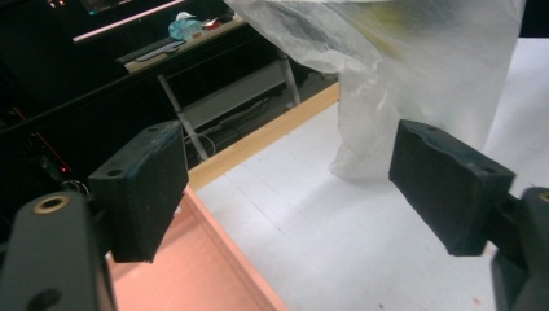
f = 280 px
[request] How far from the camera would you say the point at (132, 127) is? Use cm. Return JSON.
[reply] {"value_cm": 160.4}
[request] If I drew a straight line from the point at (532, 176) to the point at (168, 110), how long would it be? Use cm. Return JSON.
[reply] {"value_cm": 159.5}
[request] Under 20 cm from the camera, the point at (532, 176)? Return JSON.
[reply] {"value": false}
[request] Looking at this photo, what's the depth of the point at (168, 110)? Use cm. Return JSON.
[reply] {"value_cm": 158.7}
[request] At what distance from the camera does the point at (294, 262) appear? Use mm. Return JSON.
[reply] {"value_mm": 262}
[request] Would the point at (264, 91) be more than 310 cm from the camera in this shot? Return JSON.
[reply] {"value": false}
